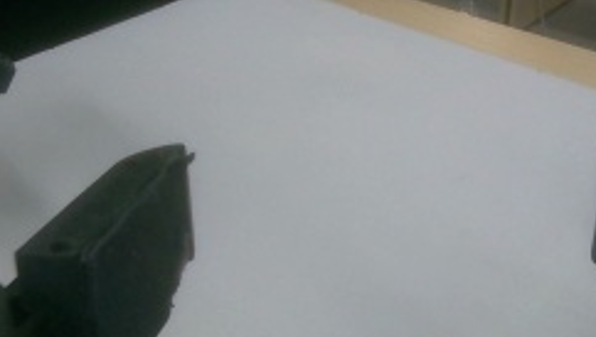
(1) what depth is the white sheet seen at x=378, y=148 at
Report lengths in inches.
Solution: 14.5 inches
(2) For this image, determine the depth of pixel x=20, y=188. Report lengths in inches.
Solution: 15.0 inches
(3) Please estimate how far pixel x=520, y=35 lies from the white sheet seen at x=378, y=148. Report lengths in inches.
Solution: 9.9 inches
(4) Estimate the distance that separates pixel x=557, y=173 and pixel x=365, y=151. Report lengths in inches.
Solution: 4.9 inches
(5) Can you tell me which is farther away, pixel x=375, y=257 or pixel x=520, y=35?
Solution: pixel x=520, y=35
